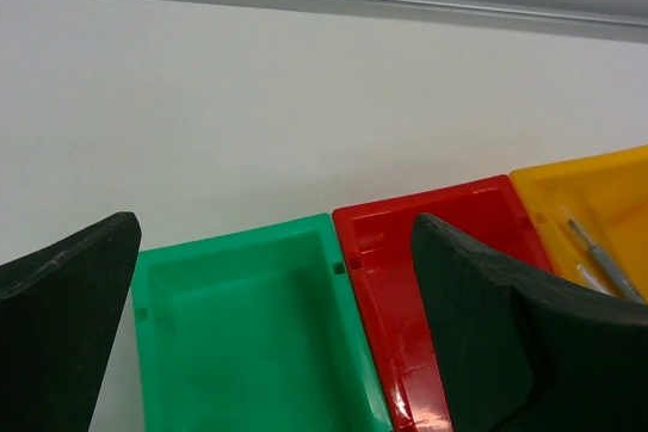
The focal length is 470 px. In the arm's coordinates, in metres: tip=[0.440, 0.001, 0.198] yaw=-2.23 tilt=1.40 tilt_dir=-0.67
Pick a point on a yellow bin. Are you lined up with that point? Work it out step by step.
Yellow bin: at (615, 193)
Spot straight below the gripper: (270, 333)
Error right in the picture: about 0.257 m
Error up in the picture: about 0.095 m
Picture right, in the arm's axes = (cos(yaw), sin(yaw)) = (cos(-2.23), sin(-2.23)) = (-0.612, -0.790)
Picture up, in the arm's axes = (-sin(yaw), cos(yaw)) = (0.790, -0.612)
Move = error right * picture right + error up * picture up = 0.257 * (-0.612, -0.790) + 0.095 * (0.790, -0.612) = (-0.082, -0.261) m
New position = tip + move = (0.440, 0.001) + (-0.082, -0.261) = (0.358, -0.260) m
Length of the move = sqrt((-0.082)^2 + (-0.261)^2) = 0.274 m
Lined up (within 0.02 m)? 0.274 >= 0.02, so no
